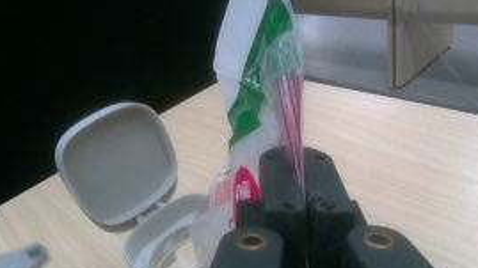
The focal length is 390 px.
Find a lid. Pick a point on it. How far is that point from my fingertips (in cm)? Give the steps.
Where the fingertips would meet: at (285, 173), depth ≈ 11.2 cm
Lid: at (116, 162), depth ≈ 25.6 cm
Forward = object depth - fingertip depth = 25.6 - 11.2 = 14.4 cm
Right of the fingertips ≈ -10.1 cm
Down from the fingertips ≈ 0.1 cm
Total distance = sqrt(forward^2 + right^2 + down^2) = sqrt(14.4^2 + (-10.1)^2 + 0.1^2) = 17.6 cm
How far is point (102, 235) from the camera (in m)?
0.424
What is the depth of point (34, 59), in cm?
63.1
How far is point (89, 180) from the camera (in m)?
0.244
